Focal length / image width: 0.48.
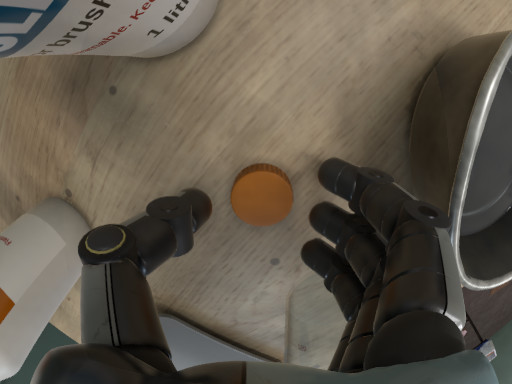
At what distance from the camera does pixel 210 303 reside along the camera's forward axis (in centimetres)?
24.5

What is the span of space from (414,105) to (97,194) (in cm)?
27.1

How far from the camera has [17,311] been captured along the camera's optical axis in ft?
0.330

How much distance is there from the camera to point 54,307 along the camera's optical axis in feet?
0.471

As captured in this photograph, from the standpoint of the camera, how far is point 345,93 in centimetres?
15.0

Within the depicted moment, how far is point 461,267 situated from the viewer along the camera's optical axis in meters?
0.108

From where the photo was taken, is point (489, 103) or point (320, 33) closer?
point (489, 103)

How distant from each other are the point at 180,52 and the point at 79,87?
0.091 meters

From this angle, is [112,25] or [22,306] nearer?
[112,25]

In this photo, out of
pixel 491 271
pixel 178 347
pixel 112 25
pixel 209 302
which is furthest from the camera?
pixel 178 347

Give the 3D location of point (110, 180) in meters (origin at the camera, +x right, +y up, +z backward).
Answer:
(-0.124, 0.010, -0.185)

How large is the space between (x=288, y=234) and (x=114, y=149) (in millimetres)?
158

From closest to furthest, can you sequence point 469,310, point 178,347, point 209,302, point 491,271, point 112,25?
1. point 112,25
2. point 491,271
3. point 209,302
4. point 178,347
5. point 469,310

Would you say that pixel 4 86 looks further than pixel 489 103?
Yes

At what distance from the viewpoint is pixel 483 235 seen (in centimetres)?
16.0

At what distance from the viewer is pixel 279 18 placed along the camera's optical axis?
0.427ft

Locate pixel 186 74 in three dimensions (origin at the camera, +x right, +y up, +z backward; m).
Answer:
(-0.046, 0.079, -0.148)

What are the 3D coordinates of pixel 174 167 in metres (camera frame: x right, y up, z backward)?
(-0.061, 0.018, -0.178)

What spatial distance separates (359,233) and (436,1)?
183 mm

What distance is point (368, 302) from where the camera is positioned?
86mm

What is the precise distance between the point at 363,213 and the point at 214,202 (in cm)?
11.4

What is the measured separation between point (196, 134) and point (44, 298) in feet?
0.586

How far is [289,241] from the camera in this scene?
0.668ft
